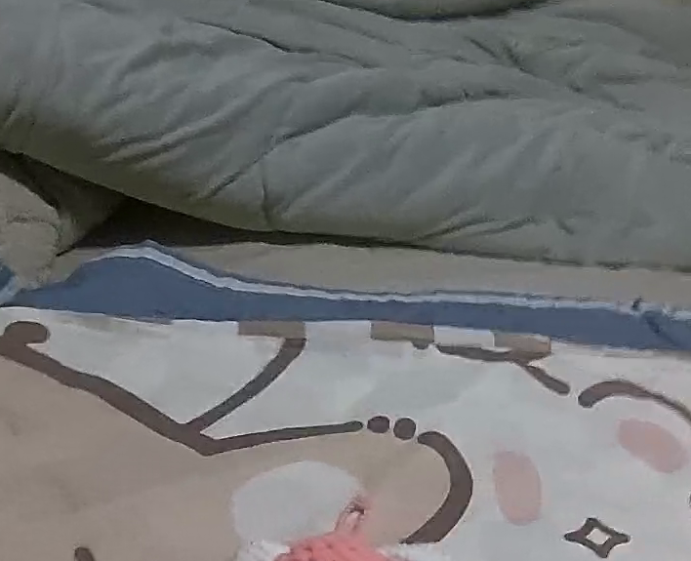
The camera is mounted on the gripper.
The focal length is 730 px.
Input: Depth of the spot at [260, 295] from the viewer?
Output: approximately 19.0 in
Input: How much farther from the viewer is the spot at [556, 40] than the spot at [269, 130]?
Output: approximately 11.7 in
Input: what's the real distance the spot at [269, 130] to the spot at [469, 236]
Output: approximately 7.6 in
